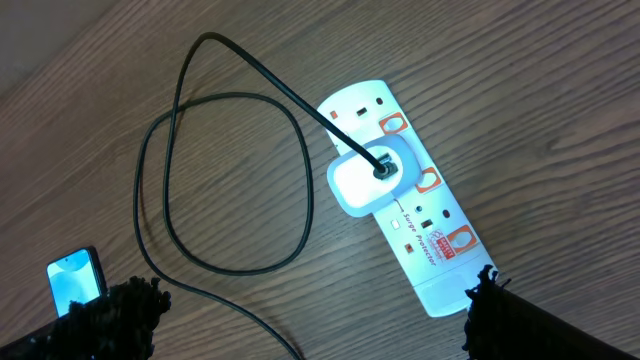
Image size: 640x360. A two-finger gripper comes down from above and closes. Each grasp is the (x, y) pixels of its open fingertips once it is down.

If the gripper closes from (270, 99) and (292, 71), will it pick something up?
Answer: Yes

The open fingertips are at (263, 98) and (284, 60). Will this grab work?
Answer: Yes

